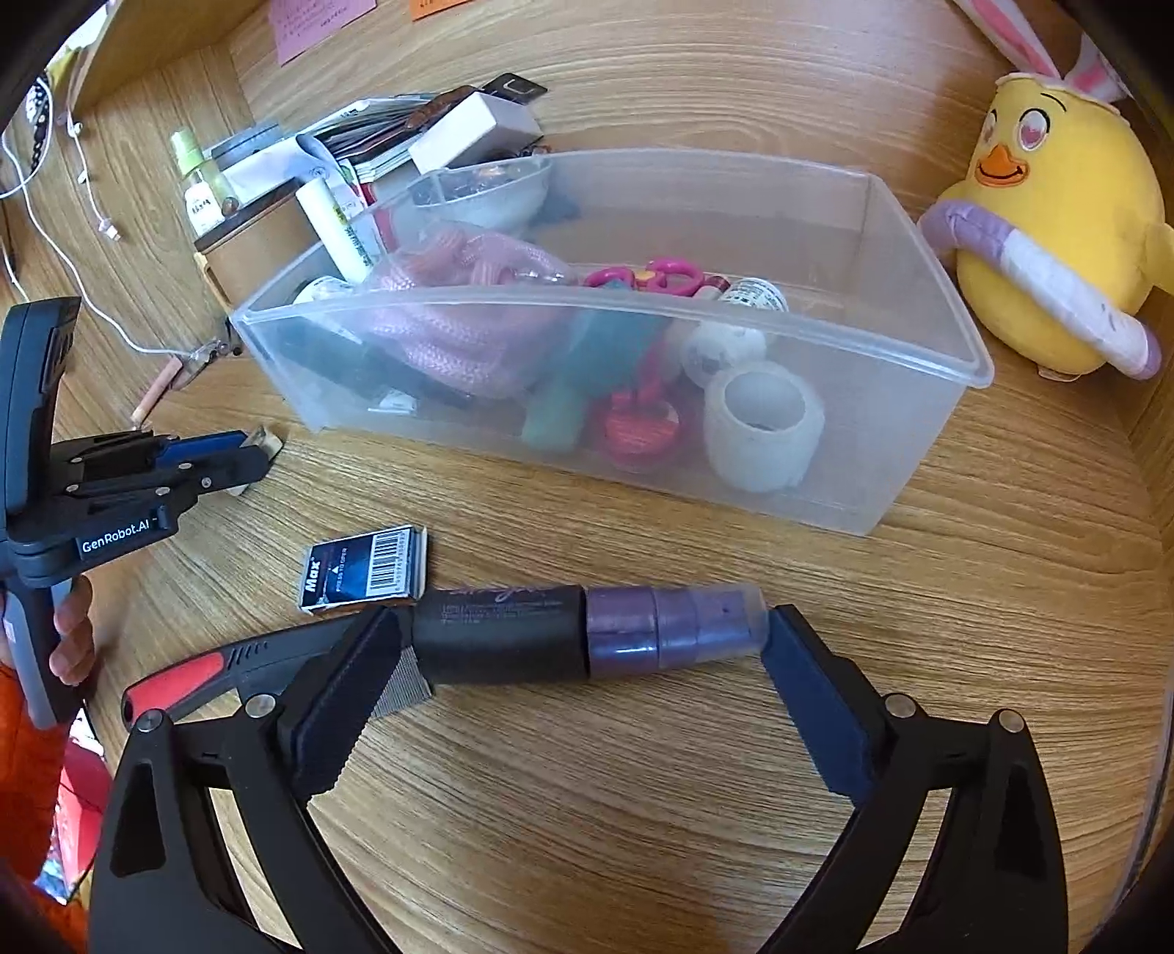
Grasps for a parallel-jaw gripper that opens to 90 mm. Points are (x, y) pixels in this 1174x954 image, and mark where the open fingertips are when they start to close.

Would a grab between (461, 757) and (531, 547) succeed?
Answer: Yes

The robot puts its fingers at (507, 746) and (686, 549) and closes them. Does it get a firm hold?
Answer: No

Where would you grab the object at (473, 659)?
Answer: [[555, 730], [586, 570]]

